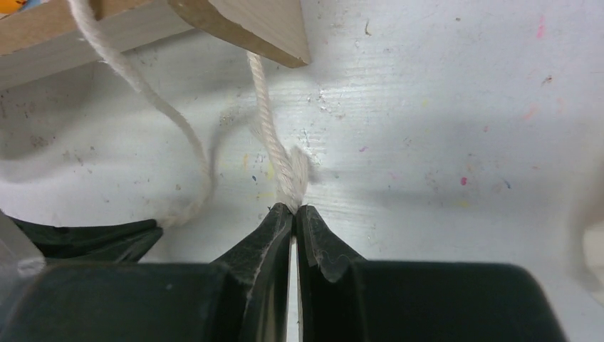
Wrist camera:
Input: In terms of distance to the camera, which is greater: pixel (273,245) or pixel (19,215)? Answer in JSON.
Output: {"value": "pixel (19,215)"}
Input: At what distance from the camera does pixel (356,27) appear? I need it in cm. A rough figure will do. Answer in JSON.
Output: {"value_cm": 20}
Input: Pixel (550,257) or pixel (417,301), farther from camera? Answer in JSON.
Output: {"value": "pixel (550,257)"}
